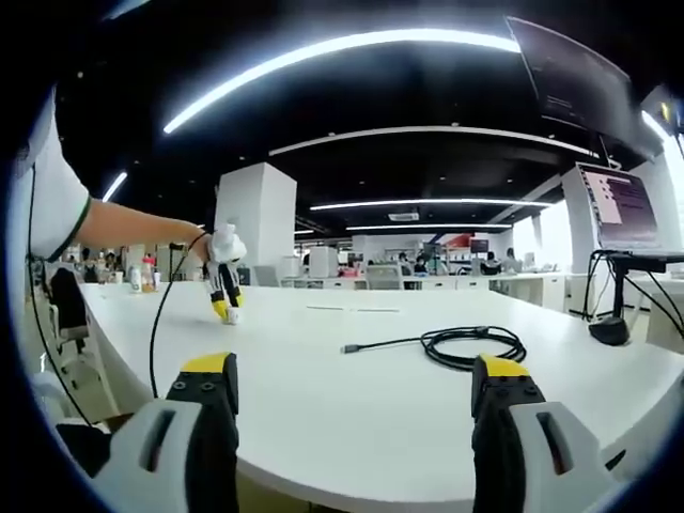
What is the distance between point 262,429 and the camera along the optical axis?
131 mm

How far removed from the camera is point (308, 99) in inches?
84.77

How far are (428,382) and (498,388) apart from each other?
6.74 inches

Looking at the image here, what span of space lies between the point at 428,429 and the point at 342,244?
5.67 m

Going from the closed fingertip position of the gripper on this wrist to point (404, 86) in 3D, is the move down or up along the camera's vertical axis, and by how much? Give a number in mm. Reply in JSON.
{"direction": "up", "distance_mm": 2003}

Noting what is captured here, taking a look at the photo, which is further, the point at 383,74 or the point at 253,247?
the point at 253,247

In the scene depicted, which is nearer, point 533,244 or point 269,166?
point 269,166

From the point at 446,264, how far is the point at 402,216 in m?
1.83

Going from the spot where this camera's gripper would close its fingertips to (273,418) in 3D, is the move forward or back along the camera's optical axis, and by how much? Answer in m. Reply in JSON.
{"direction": "forward", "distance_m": 0.021}

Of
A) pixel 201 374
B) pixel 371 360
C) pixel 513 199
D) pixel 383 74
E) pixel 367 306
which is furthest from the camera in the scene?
pixel 513 199

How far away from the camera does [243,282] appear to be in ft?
9.66

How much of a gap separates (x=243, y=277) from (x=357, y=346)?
3.09 metres

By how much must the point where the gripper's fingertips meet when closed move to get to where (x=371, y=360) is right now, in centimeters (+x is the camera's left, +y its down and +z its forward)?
(-1.2, 8.2, 16.1)

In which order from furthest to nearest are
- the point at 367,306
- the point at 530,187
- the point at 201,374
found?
the point at 530,187, the point at 367,306, the point at 201,374

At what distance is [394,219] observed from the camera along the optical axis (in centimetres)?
568.9

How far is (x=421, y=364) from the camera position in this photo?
26.2cm

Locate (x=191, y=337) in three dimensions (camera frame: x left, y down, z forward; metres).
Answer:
(0.299, 0.140, 0.318)

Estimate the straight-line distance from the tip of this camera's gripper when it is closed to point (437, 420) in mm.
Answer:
98

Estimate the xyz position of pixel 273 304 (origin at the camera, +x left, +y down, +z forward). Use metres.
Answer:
(0.289, 0.153, 0.756)

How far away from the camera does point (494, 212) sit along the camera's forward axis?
5.38 m

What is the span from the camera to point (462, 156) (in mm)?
3192

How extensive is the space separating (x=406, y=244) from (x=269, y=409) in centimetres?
584.5

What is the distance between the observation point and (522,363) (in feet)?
0.69

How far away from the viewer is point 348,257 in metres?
5.71

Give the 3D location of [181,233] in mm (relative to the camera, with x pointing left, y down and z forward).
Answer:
(391, -62, 396)

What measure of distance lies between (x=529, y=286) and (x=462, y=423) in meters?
3.23

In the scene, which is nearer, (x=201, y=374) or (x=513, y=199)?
(x=201, y=374)
